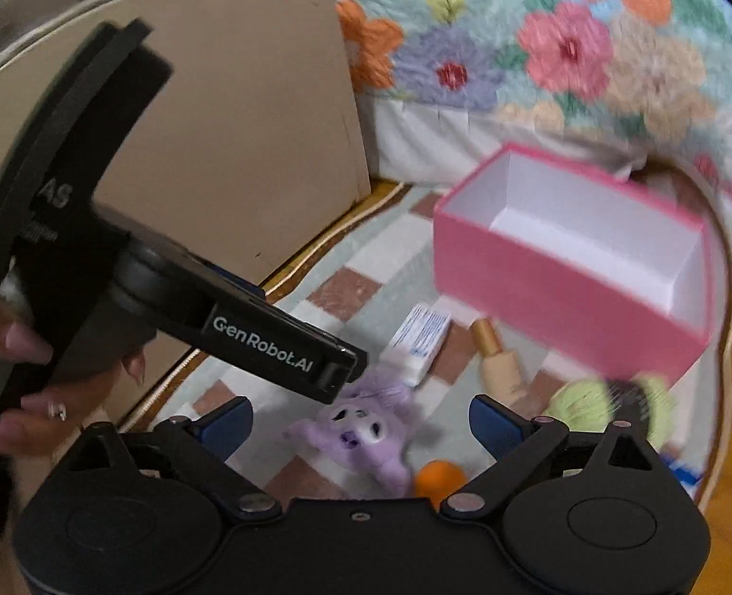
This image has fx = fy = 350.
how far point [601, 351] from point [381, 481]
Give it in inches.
Just about 8.7 inches.
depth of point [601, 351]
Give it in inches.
The depth is 10.3 inches.
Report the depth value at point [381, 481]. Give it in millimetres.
I'd estimate 263 millimetres.
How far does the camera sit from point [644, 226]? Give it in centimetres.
It's roughly 30.9 centimetres from the lens.
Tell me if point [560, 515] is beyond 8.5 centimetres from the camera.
no
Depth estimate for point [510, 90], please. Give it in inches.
I'd say 16.4 inches.
